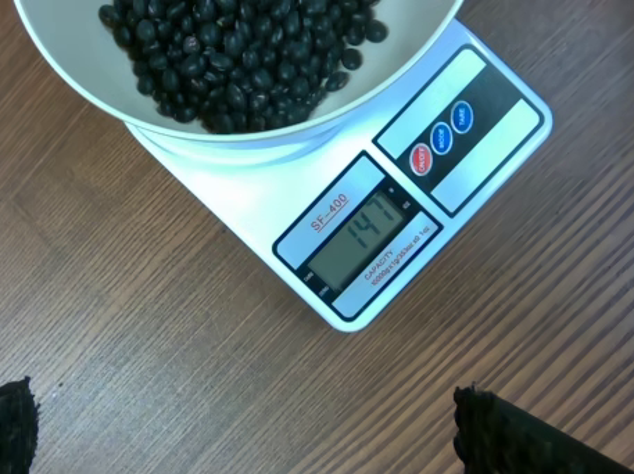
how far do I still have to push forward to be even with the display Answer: Approx. 13.5 centimeters.
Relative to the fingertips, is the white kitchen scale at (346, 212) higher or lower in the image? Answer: Higher.
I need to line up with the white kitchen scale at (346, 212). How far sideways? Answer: 4.4 centimeters to the right.
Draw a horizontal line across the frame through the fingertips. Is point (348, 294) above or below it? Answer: Above.
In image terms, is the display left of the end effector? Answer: No.
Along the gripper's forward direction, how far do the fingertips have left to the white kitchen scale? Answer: Approx. 13.8 centimeters.
